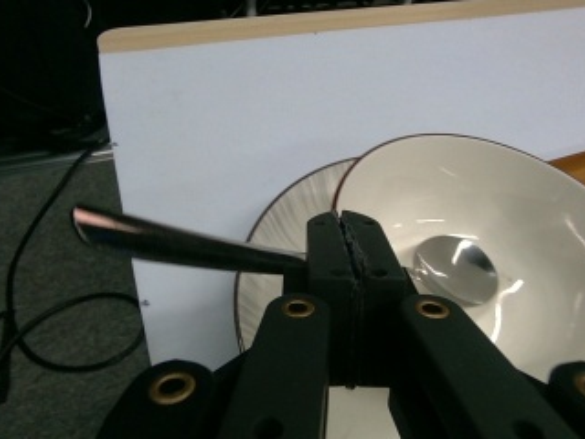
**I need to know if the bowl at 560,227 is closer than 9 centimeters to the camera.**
nope

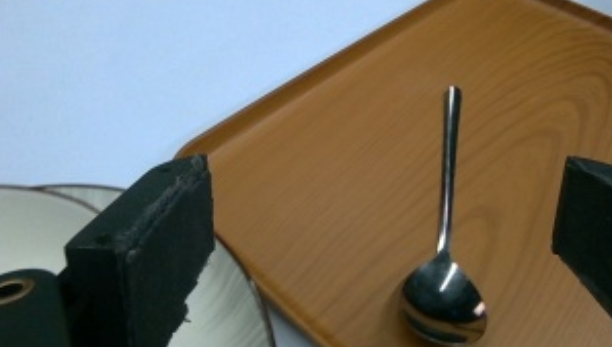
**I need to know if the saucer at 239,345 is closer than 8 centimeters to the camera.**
nope

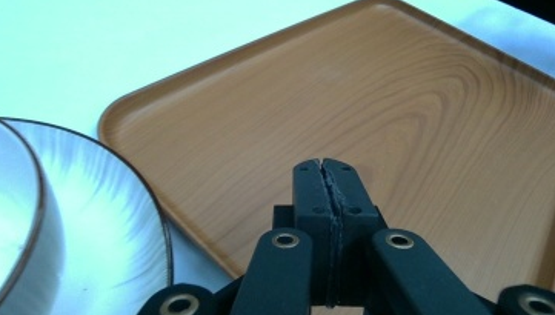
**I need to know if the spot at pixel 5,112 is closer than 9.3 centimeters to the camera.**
nope

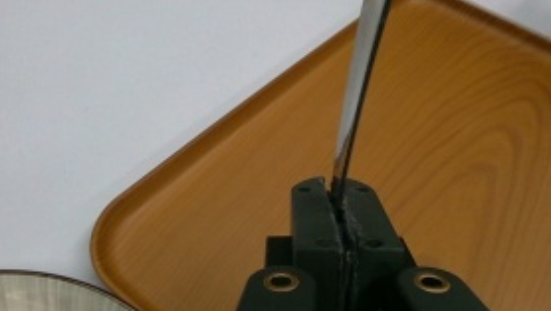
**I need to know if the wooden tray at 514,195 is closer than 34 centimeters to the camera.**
yep

